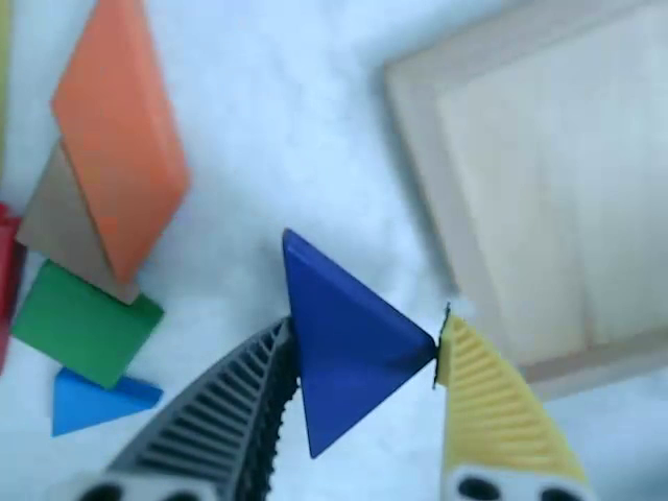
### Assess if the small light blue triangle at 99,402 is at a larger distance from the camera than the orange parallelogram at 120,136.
yes

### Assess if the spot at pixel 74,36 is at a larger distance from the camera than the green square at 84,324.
no

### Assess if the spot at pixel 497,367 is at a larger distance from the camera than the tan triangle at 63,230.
no

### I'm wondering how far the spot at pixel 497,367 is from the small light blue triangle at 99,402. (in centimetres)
About 13.6 cm, straight-line.

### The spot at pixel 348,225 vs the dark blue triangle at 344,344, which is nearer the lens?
The closer one is the dark blue triangle at 344,344.

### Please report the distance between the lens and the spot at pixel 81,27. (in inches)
I'd say 4.4 in.

